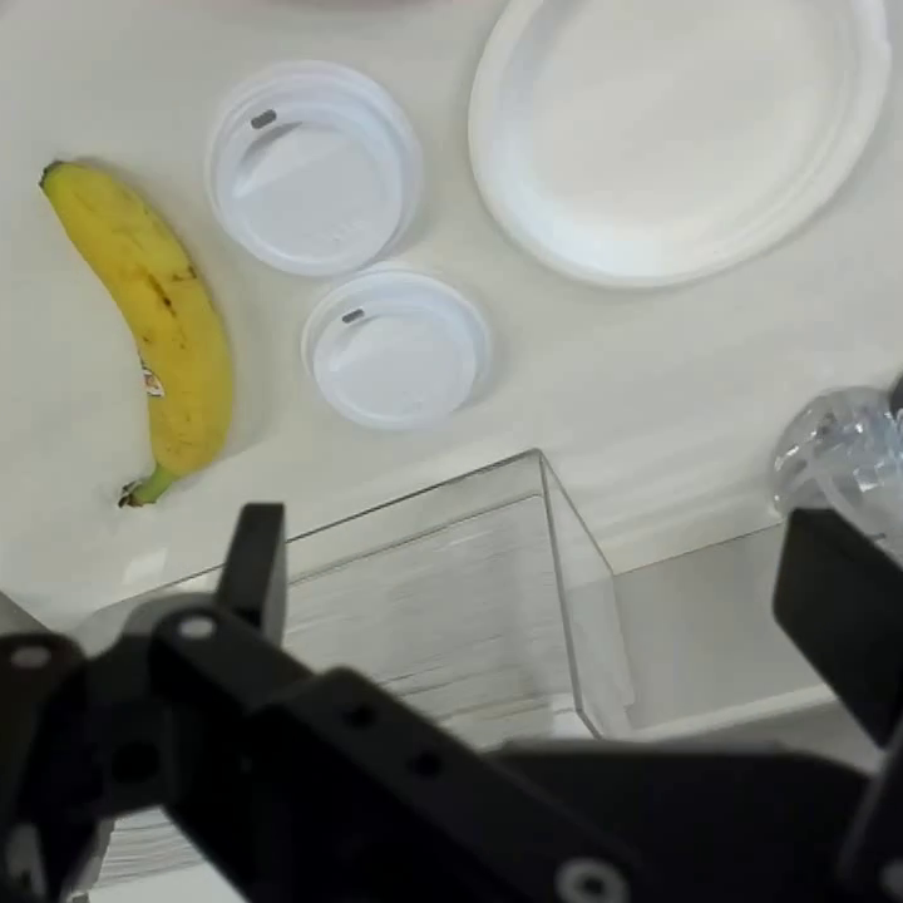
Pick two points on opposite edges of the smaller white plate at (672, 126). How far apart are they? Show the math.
Actual size ~ 15.0 cm
Opposite edges: (468, 144), (867, 144)
Size in pixels = 867 - 468 = 399 px
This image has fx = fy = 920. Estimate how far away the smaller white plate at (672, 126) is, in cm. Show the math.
Distance from the camera = focal length * actual size / size in pixels = 920 * 15.0 / 399 = 34.6 cm
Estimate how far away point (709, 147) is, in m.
0.360
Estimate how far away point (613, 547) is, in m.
0.510
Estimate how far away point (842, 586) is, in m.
0.141
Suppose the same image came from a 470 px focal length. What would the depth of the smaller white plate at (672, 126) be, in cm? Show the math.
Distance from the camera = focal length * actual size / size in pixels = 470 * 15.0 / 399 = 17.7 cm
